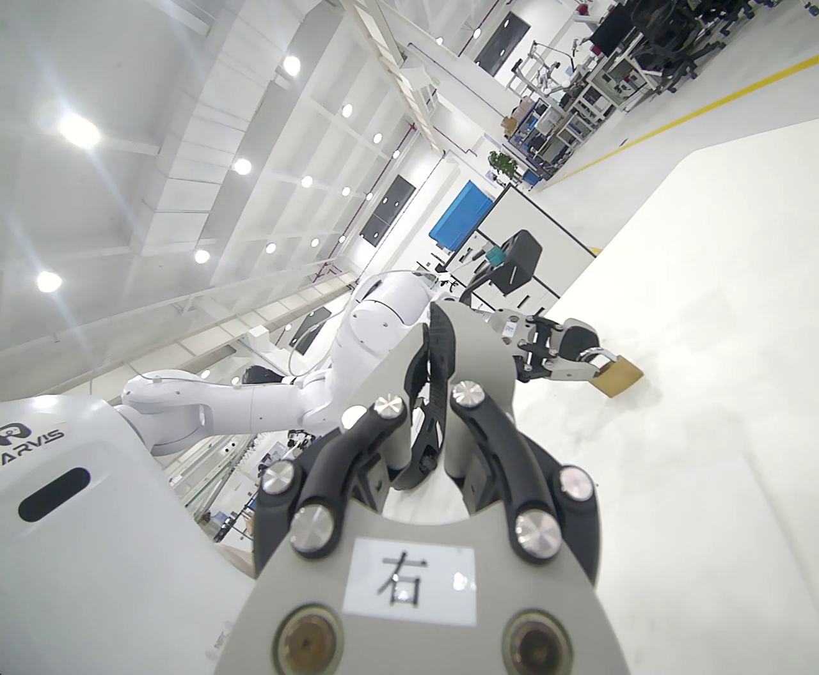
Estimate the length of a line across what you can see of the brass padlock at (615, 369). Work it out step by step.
Physical span ≈ 4.3 cm
Edges: (601, 390), (624, 358)
Span in the image = √((624 − 601)² + (390 − 358)²) = 39 px
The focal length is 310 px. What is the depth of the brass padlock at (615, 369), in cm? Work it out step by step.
Distance = focal length × physical span ÷ span in the image = 310 × 4.3 ÷ 39 = 34.2 cm
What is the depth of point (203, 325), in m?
4.844
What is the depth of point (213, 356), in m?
4.823
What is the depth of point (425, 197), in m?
5.845
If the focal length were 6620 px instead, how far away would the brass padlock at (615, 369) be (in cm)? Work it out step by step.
Distance = focal length × physical span ÷ span in the image = 6620 × 4.3 ÷ 39 = 729.9 cm
